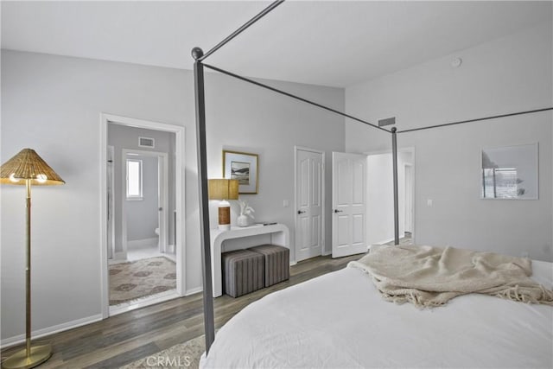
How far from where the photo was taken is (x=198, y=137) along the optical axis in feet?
4.55

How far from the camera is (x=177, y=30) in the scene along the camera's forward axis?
2.48 metres

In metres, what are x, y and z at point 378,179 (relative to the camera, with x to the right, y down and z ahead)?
(2.27, -0.12, 6.11)

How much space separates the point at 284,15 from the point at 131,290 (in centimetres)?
357

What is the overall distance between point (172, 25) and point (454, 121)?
151 inches

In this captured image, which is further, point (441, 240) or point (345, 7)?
point (441, 240)

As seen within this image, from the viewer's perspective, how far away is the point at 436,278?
164 centimetres

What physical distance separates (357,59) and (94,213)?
3.76 m

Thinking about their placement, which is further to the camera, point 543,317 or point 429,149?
point 429,149

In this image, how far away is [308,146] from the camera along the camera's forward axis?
4.81m

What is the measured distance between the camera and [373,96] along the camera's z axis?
491 centimetres

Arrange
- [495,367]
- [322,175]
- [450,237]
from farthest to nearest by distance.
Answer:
[322,175], [450,237], [495,367]

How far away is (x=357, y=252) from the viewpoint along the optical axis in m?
5.21

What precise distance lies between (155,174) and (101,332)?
4.00 m

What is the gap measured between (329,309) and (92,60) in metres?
3.01

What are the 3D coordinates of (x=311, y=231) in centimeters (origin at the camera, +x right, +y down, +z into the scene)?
(62, 83, 491)

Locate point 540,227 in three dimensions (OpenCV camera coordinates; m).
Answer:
(3.14, 0.51, 3.27)

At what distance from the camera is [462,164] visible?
3.87 meters

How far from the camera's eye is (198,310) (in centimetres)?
289

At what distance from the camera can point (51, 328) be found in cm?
244

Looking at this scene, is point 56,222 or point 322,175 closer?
point 56,222

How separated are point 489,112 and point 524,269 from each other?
2.69m

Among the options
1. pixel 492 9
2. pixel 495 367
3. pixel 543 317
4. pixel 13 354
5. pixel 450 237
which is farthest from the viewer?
pixel 450 237
